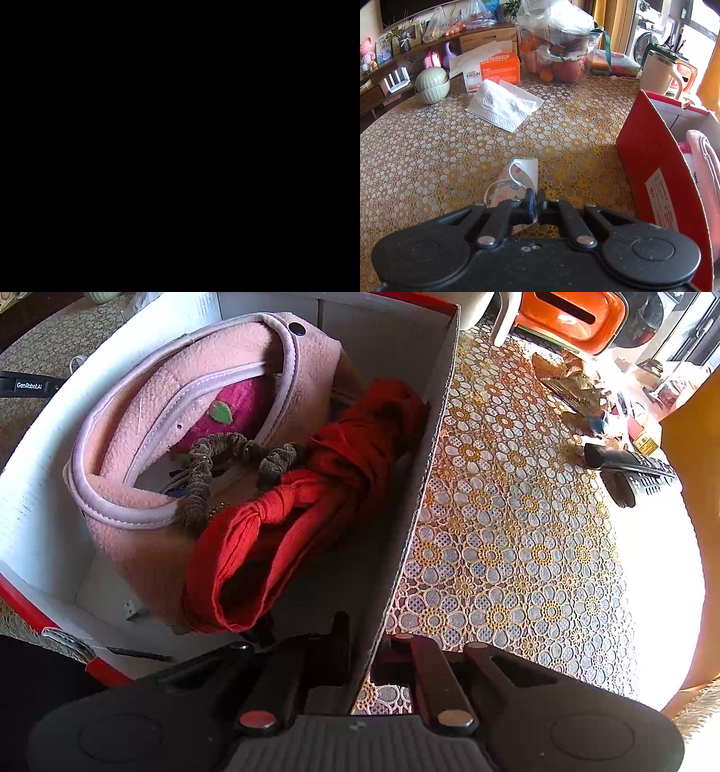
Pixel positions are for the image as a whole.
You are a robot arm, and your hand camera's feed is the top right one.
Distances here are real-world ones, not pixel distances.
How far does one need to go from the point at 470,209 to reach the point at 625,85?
0.487 metres

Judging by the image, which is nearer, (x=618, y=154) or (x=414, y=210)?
(x=414, y=210)

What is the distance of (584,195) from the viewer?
201 millimetres

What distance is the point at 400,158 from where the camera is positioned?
0.229 meters

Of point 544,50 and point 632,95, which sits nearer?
point 544,50

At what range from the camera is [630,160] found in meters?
0.206

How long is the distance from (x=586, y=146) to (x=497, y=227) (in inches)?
8.34

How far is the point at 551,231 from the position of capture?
0.562 ft

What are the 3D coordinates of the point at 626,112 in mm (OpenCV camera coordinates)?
(192, -87, 318)

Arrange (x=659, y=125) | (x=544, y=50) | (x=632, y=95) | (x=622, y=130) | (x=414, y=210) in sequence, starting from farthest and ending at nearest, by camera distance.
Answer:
(x=632, y=95) → (x=544, y=50) → (x=622, y=130) → (x=414, y=210) → (x=659, y=125)

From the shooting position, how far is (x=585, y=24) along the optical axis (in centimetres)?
28.6

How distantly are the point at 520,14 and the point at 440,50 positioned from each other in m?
1.298

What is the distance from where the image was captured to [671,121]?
0.205 m

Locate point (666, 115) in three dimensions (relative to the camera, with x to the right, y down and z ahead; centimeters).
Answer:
(19.9, -5.8, 19.6)

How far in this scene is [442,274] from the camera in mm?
37

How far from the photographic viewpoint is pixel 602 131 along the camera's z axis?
0.275 meters

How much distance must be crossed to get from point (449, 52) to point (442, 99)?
45.06 inches
